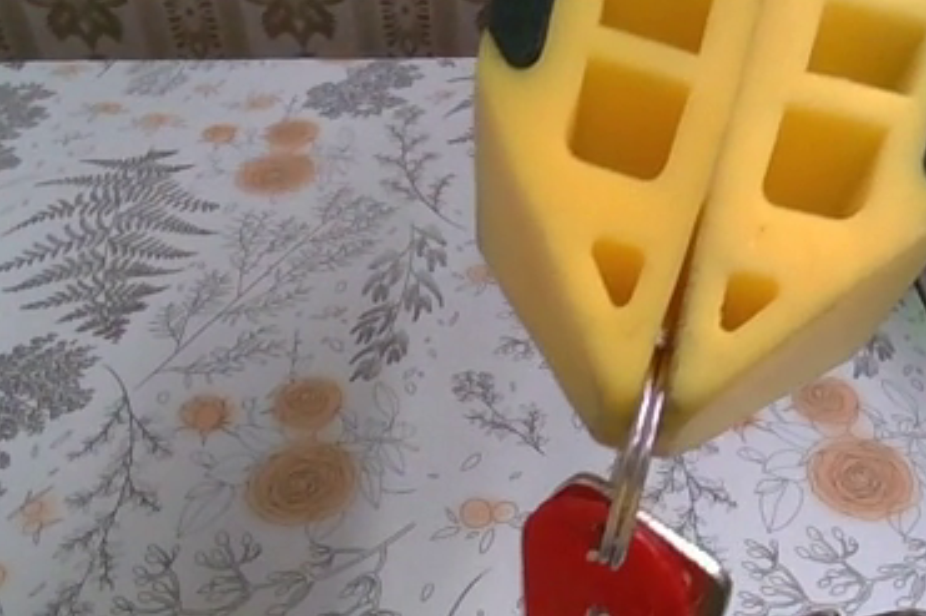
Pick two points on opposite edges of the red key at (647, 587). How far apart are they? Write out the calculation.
True size ≈ 2.2 cm
Edge pixels: (525, 583), (718, 590)
Size in the image = √((718 - 525)² + (590 - 583)²) = 193 px
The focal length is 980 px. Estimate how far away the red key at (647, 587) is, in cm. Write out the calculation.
Distance from the camera = focal length · true size / size in the image = 980 · 2.2 / 193 = 11.2 cm
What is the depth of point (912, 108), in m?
0.093
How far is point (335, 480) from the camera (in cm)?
35.1
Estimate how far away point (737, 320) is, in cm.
9.5
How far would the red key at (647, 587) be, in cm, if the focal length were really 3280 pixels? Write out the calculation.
Distance from the camera = focal length · true size / size in the image = 3280 · 2.2 / 193 = 37.4 cm
